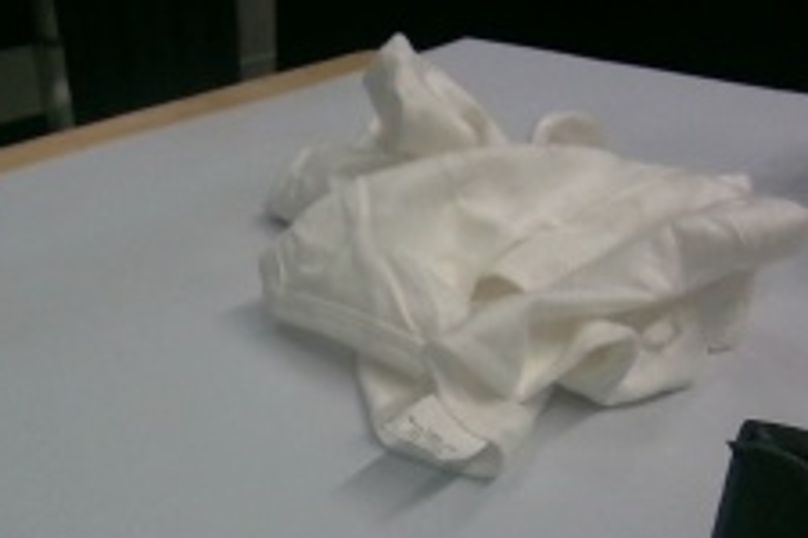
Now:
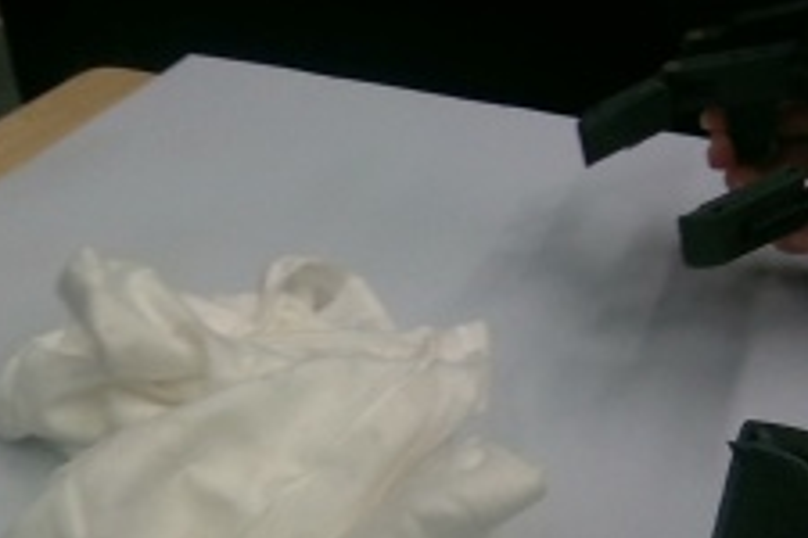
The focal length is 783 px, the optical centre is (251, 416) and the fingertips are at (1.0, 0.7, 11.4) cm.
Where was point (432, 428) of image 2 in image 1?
[691, 208]
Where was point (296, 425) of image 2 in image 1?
[560, 190]
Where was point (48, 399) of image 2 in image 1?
[335, 169]
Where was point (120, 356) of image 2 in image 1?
[413, 118]
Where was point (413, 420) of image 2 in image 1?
[674, 200]
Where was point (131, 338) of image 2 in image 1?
[424, 105]
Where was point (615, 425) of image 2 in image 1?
out of view
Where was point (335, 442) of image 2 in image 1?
[596, 207]
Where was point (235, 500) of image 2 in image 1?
[500, 225]
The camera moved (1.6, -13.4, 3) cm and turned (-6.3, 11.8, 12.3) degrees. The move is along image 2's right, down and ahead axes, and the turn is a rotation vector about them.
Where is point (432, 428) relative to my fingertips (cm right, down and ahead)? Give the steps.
Same point in image 1: (691, 208)
Lens distortion: small
With the camera's turn undone = (691, 208) rotated by (6.3, -11.8, -12.3) degrees = (453, 65)
Shift in y = 65 - 428 = -363 px
Pixels from centre = 65 - 416 = -351 px
Depth = (focal length * move down - pixels from centre * move ahead) / shift = (783 * (-13.4) - (-351) * 3) / (-363) = (-10492.2 - (-1053)) / (-363) = -9439.2 / (-363) = 26.0 cm
Right of the camera = (x - centre x) * depth / focal length = (432 - 251) * 26.0 / 783 = 6.0 cm
Down from the camera = (y - centre y) * depth / focal length = (428 - 416) * 26.0 / 783 = 0.4 cm
From the fingertips = (right, down, depth) - fingertips = (6.0, 0.4, 26.0) - (1.0, 0.7, 11.4) = (5.0, -0.3, 14.6) cm
Is that point where the fingertips would close? no
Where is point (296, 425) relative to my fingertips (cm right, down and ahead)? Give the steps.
Same point in image 1: (560, 190)
Lens distortion: small
With the camera's turn undone = (560, 190) rotated by (6.3, -11.8, -12.3) degrees = (333, 64)
Shift in y = 64 - 425 = -361 px
Pixels from centre = 64 - 416 = -352 px
Depth = (focal length * move down - pixels from centre * move ahead) / shift = (783 * (-13.4) - (-352) * 3) / (-361) = (-10492.2 - (-1056)) / (-361) = -9436.2 / (-361) = 26.1 cm
Right of the camera = (x - centre x) * depth / focal length = (296 - 251) * 26.1 / 783 = 1.5 cm
Down from the camera = (y - centre y) * depth / focal length = (425 - 416) * 26.1 / 783 = 0.3 cm
From the fingertips = (right, down, depth) - fingertips = (1.5, 0.3, 26.1) - (1.0, 0.7, 11.4) = (0.5, -0.4, 14.7) cm
Is that point where the fingertips would close? no
